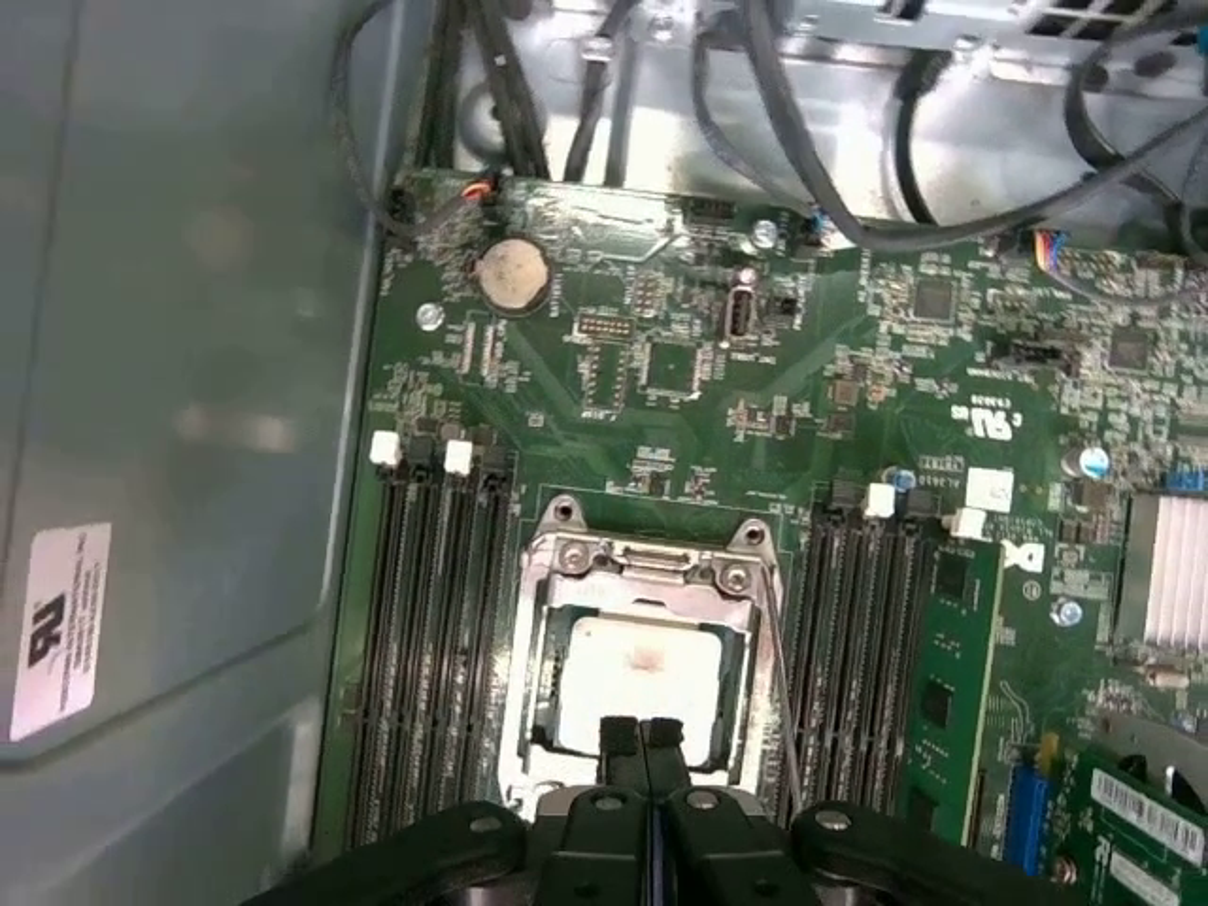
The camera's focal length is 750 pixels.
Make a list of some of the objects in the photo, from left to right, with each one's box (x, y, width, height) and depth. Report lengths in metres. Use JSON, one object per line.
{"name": "green expansion card", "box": [315, 179, 893, 691], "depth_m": 0.211}
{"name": "black cable", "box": [328, 0, 148, 242], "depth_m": 0.180}
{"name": "black RAM slot", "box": [351, 447, 161, 399], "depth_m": 0.218}
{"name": "black cable", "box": [413, 0, 51, 168], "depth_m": 0.235}
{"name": "black cable", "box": [464, 0, 85, 179], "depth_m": 0.228}
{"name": "black cable", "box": [562, 0, 78, 181], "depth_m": 0.234}
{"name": "black cable", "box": [691, 19, 113, 189], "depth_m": 0.233}
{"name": "black cable", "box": [740, 0, 468, 253], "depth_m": 0.160}
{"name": "black RAM slot", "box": [787, 508, 138, 304], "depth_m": 0.214}
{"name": "black cable", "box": [893, 51, 58, 174], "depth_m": 0.222}
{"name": "blue connector", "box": [1004, 764, 45, 112], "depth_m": 0.208}
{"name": "green expansion card", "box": [1042, 746, 166, 160], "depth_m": 0.177}
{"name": "black cable", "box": [1046, 270, 158, 38], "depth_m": 0.215}
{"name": "black cable", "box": [1063, 68, 119, 172], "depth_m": 0.204}
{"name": "silver heat sink", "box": [1117, 496, 91, 157], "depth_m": 0.205}
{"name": "blue connector", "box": [1166, 468, 42, 25], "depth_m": 0.212}
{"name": "black cable", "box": [1176, 132, 32, 136], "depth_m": 0.219}

